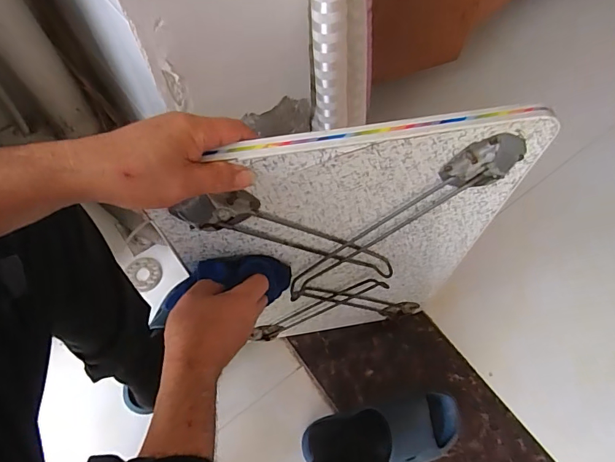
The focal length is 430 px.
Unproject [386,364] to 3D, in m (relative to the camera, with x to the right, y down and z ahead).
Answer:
(0.159, 0.266, 0.855)

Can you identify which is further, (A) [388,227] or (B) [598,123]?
(B) [598,123]

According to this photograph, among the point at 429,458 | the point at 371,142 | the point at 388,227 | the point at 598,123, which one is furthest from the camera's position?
the point at 598,123

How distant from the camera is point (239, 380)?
846 mm

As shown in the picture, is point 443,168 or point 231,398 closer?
point 443,168

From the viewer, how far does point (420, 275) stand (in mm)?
692

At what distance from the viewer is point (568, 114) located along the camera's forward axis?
45.76 inches

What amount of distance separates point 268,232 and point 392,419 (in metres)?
0.498

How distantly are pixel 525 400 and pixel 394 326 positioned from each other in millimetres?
275

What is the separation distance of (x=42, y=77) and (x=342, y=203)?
89.8cm

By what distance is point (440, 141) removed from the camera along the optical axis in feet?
1.247

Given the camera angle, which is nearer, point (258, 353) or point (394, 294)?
point (394, 294)

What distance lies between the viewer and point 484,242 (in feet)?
3.311

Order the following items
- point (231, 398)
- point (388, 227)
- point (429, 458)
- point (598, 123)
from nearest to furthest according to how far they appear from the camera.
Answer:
point (388, 227), point (429, 458), point (231, 398), point (598, 123)

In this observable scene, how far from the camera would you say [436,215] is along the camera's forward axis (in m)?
0.512

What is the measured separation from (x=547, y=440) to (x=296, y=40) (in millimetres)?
829

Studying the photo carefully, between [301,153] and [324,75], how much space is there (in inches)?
12.59

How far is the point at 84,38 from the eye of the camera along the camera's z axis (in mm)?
934

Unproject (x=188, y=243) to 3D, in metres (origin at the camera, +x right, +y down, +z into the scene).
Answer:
(-0.129, 0.014, 0.465)

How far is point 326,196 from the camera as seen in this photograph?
428mm

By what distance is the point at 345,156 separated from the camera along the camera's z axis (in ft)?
1.227

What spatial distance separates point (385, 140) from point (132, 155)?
201 millimetres

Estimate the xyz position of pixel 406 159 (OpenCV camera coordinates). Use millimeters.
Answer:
(91, -66, 394)
